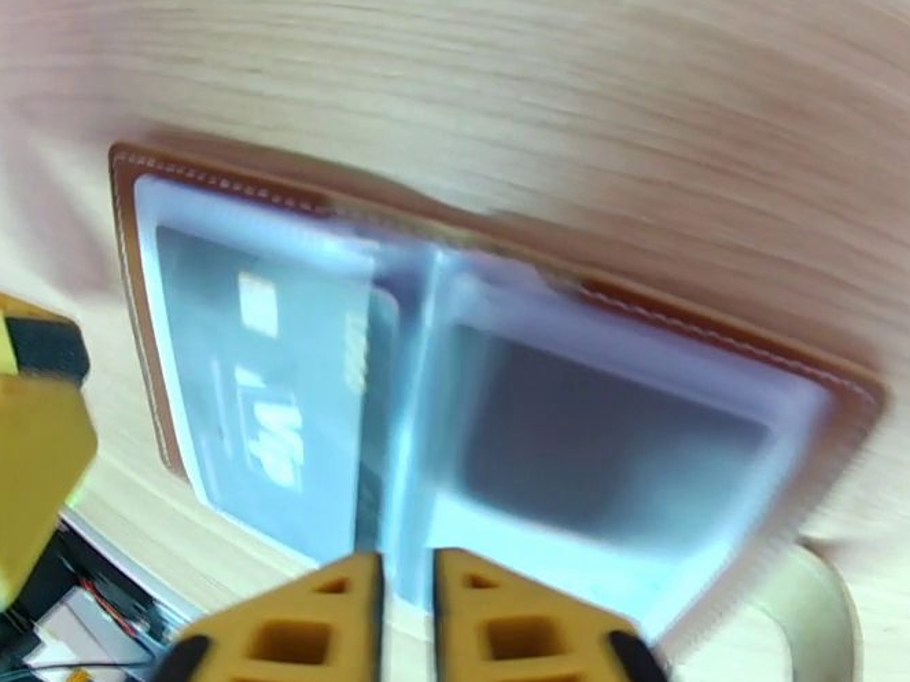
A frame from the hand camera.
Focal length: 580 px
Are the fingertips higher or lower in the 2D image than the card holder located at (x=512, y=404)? lower
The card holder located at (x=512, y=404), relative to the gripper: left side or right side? right
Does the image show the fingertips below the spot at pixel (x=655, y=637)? no
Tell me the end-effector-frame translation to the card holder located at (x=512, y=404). 0.016 m right, 0.026 m up, 0.015 m forward
